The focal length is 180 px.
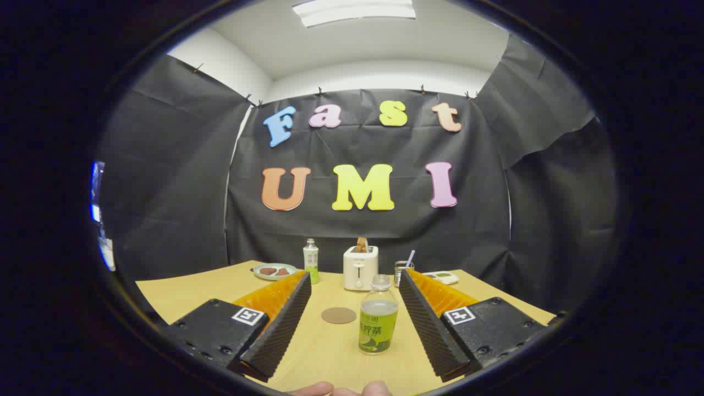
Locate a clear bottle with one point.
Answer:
(378, 322)

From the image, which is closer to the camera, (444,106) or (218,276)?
(218,276)

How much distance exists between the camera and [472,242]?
0.777 m

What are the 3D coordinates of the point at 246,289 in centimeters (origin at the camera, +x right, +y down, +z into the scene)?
(-39.5, 35.7, 46.0)

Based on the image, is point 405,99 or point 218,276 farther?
point 405,99

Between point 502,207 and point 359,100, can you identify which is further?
point 359,100

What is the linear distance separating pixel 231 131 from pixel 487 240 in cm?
188.4

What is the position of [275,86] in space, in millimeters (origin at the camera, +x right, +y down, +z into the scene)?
(-968, -1577, 1491)

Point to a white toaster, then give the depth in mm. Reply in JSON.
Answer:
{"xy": [360, 267], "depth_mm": 585}

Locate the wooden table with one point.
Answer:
(187, 299)

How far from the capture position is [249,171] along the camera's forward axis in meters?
1.031

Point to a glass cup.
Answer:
(400, 267)

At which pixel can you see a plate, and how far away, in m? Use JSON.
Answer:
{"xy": [273, 270], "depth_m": 0.686}

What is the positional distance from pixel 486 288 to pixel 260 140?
1590 millimetres

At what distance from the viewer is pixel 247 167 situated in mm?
1035

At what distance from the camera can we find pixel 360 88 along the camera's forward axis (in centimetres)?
110.7

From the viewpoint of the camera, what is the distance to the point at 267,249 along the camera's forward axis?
90.9 centimetres

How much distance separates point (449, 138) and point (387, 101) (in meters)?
0.510

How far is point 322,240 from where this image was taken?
0.895 meters

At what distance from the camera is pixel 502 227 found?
2.291ft

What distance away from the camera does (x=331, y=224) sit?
91.1 cm

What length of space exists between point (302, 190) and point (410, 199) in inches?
23.22

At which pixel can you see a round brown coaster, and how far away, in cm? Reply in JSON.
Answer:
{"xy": [339, 315], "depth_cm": 38.6}
